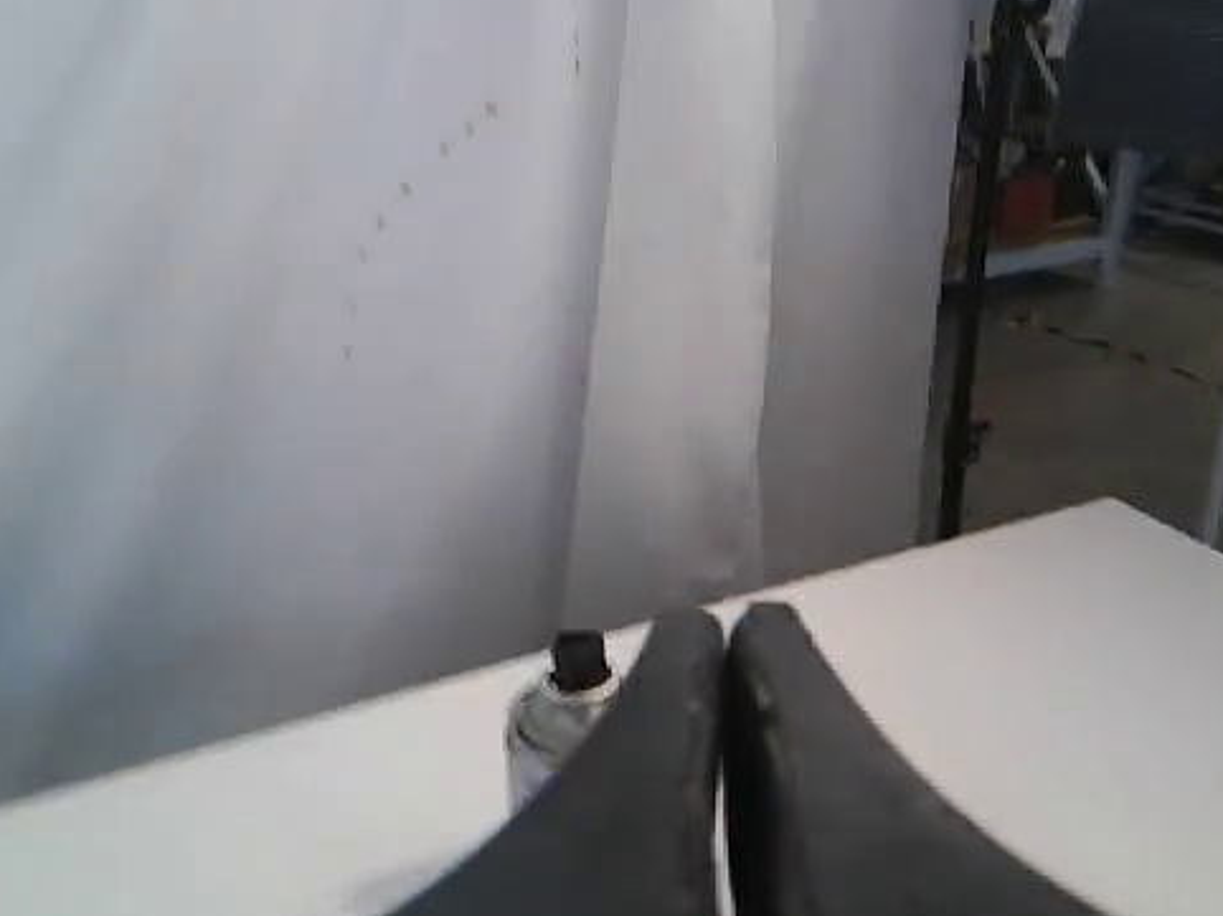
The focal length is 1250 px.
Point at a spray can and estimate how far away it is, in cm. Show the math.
Position in the image: (559, 724)
Edge pixels: (508, 781), (604, 640)
Span in pixels = sqrt((604 - 508)**2 + (781 - 640)**2) = 171 px
Physical span ~ 6.6 cm
Distance from the camera = focal length * physical span / span in pixels = 1250 * 6.6 / 171 = 48.2 cm
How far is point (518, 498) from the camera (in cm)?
95.3
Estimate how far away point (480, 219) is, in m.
0.868
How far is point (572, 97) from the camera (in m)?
0.874
